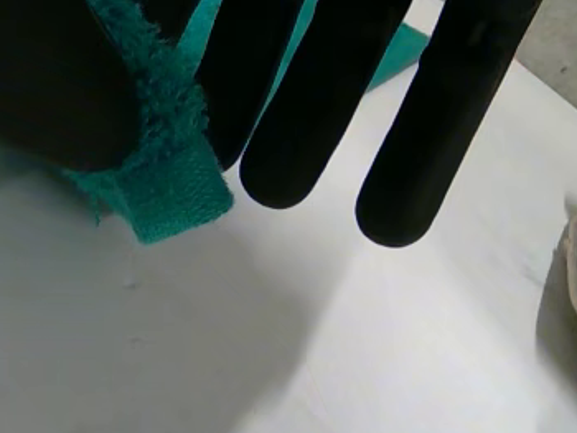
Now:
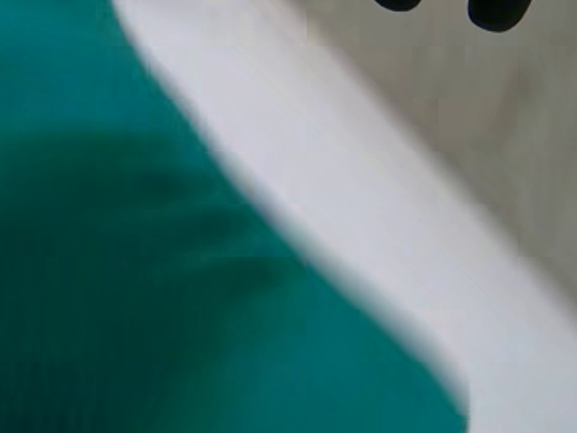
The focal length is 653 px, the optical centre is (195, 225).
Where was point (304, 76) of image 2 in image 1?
out of view
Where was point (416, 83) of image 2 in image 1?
out of view
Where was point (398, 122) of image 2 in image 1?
out of view
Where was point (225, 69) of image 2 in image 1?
out of view
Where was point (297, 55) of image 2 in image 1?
out of view
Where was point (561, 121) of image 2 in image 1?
out of view
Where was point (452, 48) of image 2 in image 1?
out of view
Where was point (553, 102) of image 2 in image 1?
out of view
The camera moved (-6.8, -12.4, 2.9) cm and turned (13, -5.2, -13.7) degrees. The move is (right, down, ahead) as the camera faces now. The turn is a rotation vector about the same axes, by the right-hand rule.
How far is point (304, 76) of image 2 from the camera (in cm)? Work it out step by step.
Match in image 1: out of view, so can't triangulate
Depth ~ 53.0 cm
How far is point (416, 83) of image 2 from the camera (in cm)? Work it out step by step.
Match in image 1: out of view, so can't triangulate
Depth ~ 66.6 cm
